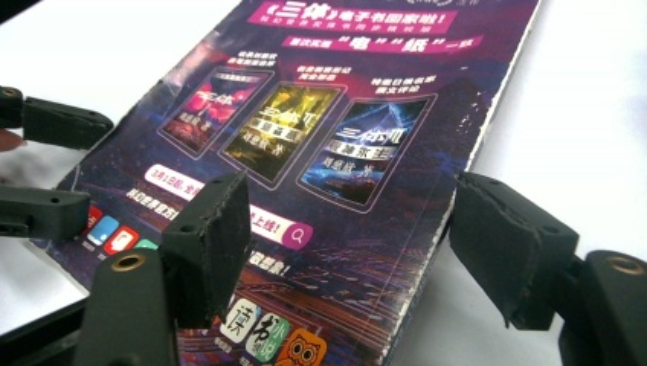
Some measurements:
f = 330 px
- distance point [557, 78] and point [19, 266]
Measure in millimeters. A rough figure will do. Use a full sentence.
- Point [557, 78] and point [19, 266] are 275 millimeters apart.
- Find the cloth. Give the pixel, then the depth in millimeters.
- I can't see the cloth here.
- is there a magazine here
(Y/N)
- Y
